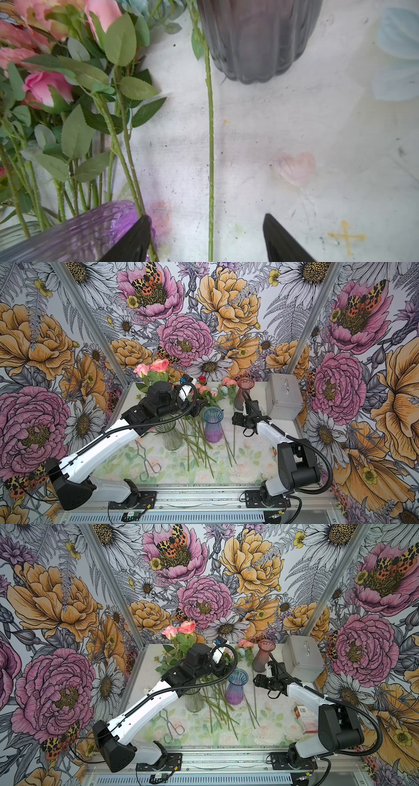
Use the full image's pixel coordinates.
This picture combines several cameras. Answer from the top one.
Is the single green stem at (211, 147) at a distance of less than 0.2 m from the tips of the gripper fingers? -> Yes
